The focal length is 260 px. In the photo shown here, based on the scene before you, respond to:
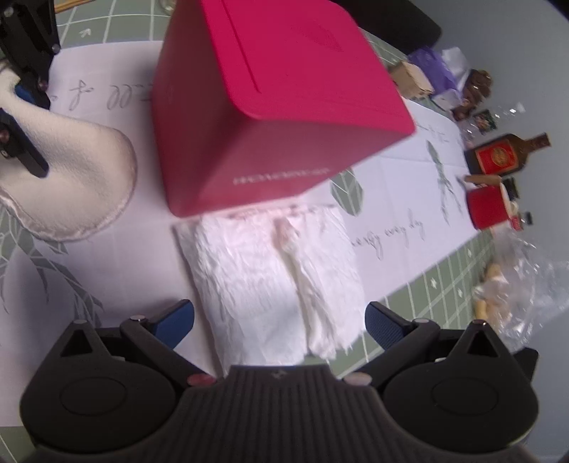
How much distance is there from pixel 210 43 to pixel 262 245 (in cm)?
12.8

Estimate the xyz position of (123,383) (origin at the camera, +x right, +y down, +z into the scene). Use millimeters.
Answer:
(-36, 33, 47)

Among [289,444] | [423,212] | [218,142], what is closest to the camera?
[289,444]

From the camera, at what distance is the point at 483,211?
0.44 metres

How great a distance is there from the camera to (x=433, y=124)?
18.31 inches

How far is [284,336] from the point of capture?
0.553 ft

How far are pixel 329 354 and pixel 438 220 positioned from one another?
0.989 ft

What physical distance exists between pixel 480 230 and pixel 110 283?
0.68 metres

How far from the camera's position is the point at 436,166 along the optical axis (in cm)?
40.8

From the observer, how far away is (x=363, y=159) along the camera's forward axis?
0.524ft

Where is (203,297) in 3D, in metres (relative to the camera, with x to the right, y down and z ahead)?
(-0.045, 0.034, 0.153)

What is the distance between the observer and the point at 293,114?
83mm

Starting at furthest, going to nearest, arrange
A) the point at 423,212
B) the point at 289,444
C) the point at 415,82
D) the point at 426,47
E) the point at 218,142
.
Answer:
the point at 426,47 → the point at 415,82 → the point at 423,212 → the point at 218,142 → the point at 289,444

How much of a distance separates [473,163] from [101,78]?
2.427ft

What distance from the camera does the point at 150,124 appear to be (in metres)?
0.17

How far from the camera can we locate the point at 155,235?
0.16 m

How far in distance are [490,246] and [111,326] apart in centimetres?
75.5

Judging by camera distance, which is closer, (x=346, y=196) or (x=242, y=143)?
(x=242, y=143)

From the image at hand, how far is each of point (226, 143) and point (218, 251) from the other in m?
0.08

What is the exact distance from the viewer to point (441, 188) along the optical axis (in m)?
0.40

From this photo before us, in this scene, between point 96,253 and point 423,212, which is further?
point 423,212

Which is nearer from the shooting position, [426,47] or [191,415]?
[191,415]

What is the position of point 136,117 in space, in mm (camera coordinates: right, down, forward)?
(-110, -94, 167)
